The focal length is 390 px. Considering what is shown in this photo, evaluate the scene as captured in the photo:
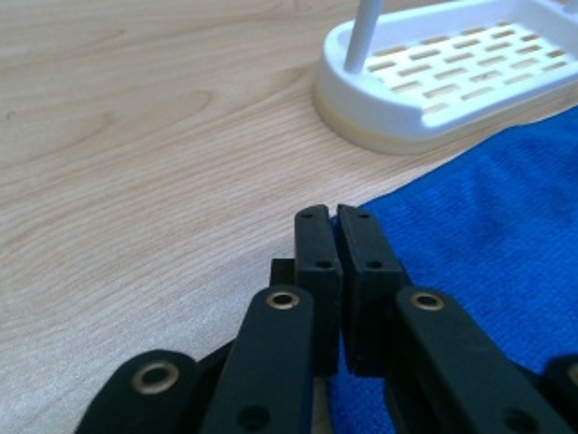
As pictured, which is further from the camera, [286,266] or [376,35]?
[376,35]

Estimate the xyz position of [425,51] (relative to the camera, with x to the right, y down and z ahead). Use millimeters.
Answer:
(70, -85, 199)

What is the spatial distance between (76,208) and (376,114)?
11.5cm

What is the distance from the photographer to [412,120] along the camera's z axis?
15.4 centimetres

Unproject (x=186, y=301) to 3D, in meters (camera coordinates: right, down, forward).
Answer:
(-0.031, 0.025, 0.118)

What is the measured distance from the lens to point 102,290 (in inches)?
4.59

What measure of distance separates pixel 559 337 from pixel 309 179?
0.094 metres

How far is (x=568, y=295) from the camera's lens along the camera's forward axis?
0.131 metres

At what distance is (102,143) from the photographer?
0.494ft

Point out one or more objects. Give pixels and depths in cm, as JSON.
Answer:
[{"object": "tray", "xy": [452, 82], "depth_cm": 18.4}, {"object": "cloth", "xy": [542, 263], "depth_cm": 13.6}]

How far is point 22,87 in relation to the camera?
0.164 metres

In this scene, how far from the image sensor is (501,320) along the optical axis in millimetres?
105

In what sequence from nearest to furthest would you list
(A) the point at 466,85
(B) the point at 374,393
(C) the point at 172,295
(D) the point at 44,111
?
(B) the point at 374,393 → (C) the point at 172,295 → (D) the point at 44,111 → (A) the point at 466,85

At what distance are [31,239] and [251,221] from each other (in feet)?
0.229

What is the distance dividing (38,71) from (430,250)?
0.585 ft

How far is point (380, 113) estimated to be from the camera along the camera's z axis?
154 mm

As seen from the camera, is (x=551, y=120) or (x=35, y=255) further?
(x=551, y=120)

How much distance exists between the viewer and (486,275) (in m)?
0.130
